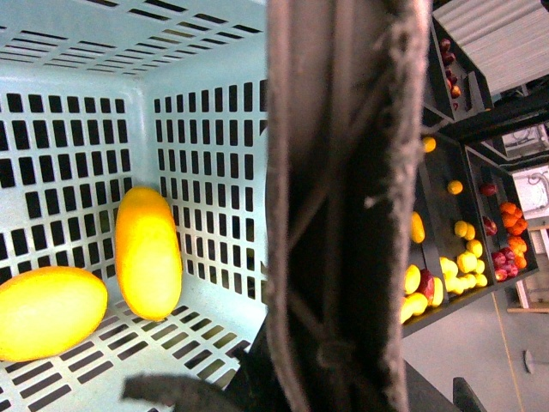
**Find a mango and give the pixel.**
(x=147, y=252)

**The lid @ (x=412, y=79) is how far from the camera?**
I can't see the lid here.

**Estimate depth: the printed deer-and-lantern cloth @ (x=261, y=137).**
I'd need a view that shows the printed deer-and-lantern cloth, and this one doesn't.

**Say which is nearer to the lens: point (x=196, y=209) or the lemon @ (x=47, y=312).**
Of point (x=196, y=209) and the lemon @ (x=47, y=312), the camera is closer to the lemon @ (x=47, y=312).

